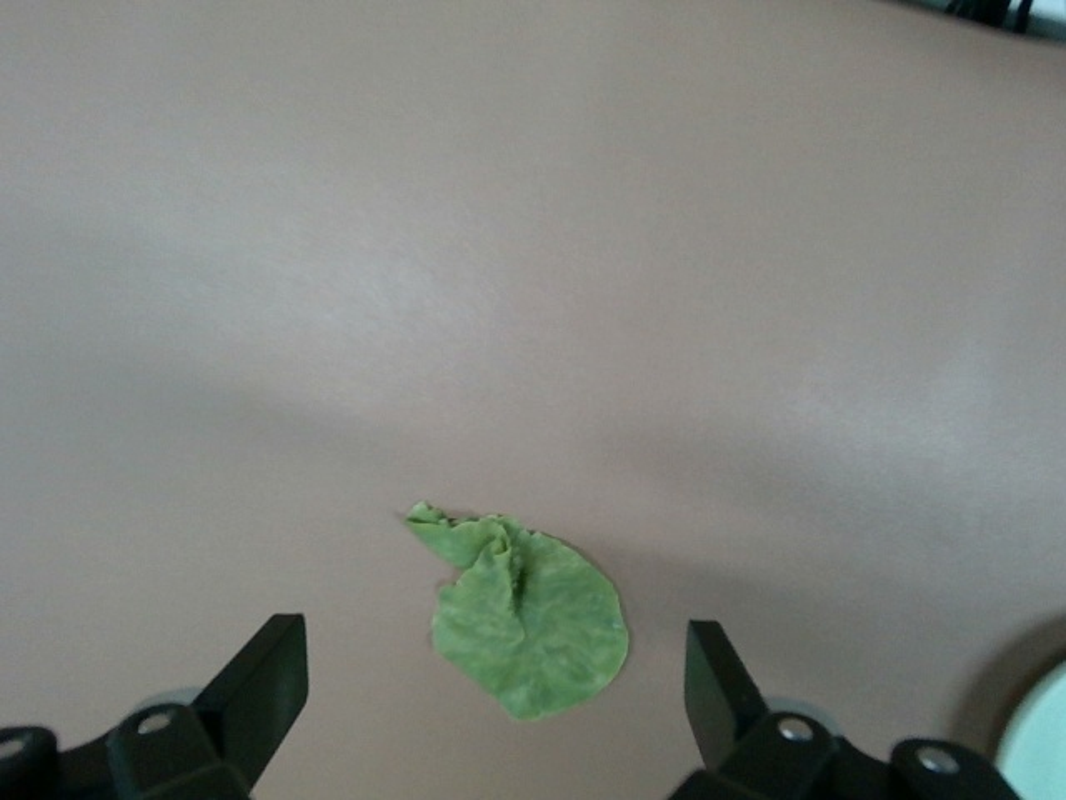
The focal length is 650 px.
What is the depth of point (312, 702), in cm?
38.9
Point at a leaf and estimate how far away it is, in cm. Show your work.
Pixel: (530, 614)
Opposite edges: (408, 516), (607, 686)
Size in pixels = √((607 - 408)² + (686 - 516)²) = 262 px
Real size ≈ 15.3 cm
Distance from the camera = focal length · real size / size in pixels = 650 · 15.3 / 262 = 38.0 cm
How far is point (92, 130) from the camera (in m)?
0.377
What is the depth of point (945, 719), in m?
0.373
